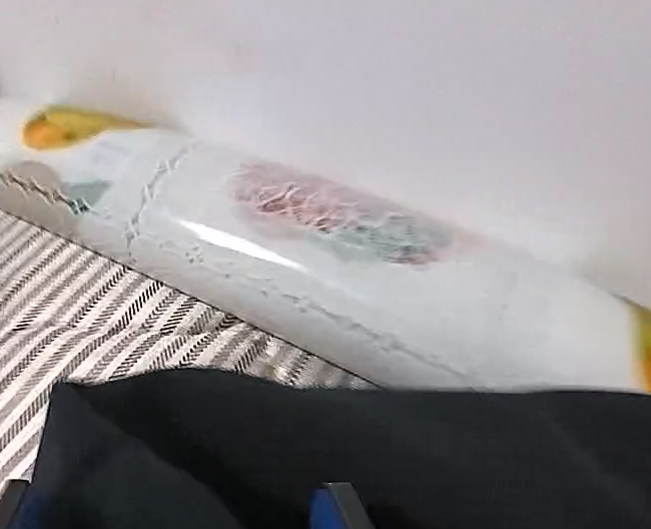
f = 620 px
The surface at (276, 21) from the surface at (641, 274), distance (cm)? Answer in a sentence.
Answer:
The distance from the surface at (276, 21) to the surface at (641, 274) is 14.7cm.
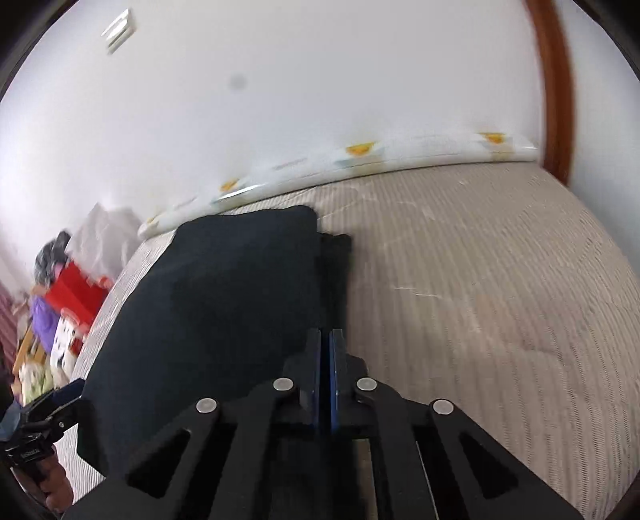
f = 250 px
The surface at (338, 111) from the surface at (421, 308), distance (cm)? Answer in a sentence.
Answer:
The distance from the surface at (338, 111) to the surface at (421, 308) is 31.6cm.
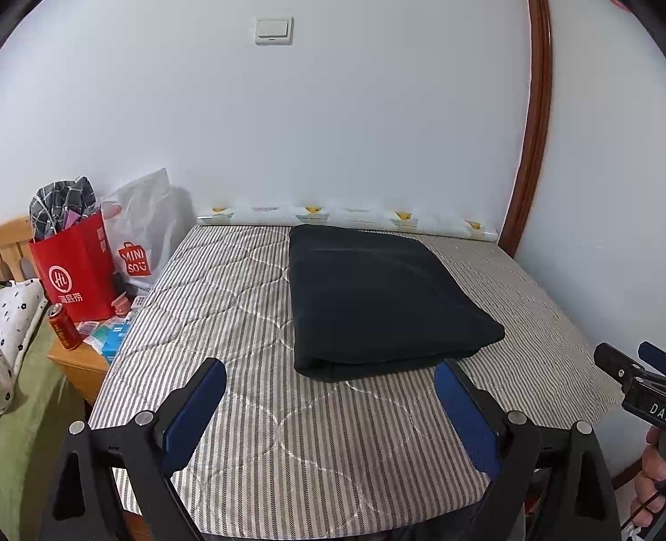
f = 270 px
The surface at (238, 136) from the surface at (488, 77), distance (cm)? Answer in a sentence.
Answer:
The distance from the surface at (238, 136) to the surface at (488, 77) is 72.6cm.
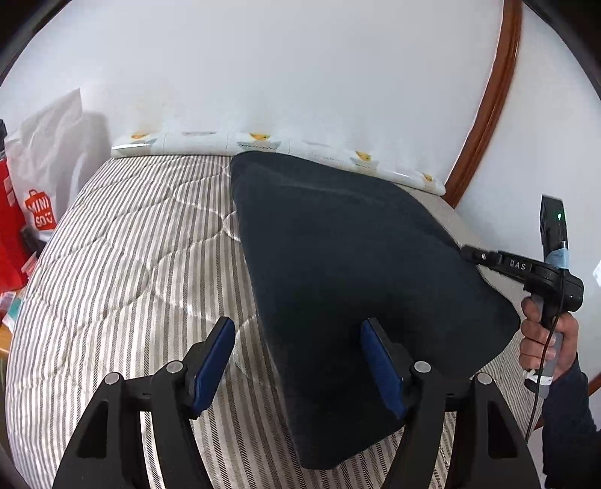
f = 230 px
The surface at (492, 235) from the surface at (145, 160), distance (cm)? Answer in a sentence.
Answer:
The distance from the surface at (492, 235) to the surface at (145, 160) is 95.6cm.
